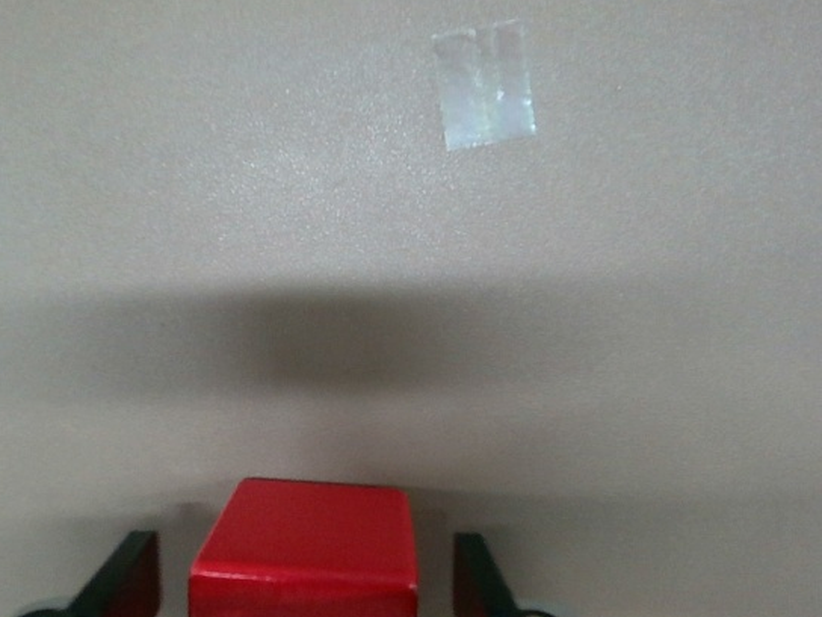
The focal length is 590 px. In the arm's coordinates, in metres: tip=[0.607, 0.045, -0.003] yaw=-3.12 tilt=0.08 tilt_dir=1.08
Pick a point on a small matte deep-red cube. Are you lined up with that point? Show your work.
Small matte deep-red cube: at (304, 581)
Where the gripper would land: (306, 553)
Error right in the picture ≈ 0.004 m
Error up in the picture ≈ 0.017 m (measured in the arm's xy plane; from this camera angle, the point appears below the landing spot)
Picture right, in the arm's axes = (cos(yaw), sin(yaw)) = (cos(-3.12), sin(-3.12)) = (-1.000, -0.022)
Picture up, in the arm's axes = (-sin(yaw), cos(yaw)) = (0.022, -1.000)
Move = error right × picture right + error up × picture up = 0.004 × (-1.000, -0.022) + 0.017 × (0.022, -1.000) = (-0.004, -0.017) m
New position = tip + move = (0.607, 0.045) + (-0.004, -0.017) = (0.603, 0.028) m
Length of the move = √((-0.004)² + (-0.017)²) = 0.017 m
Lined up (within 0.02 m)? 0.017 < 0.02, so yes
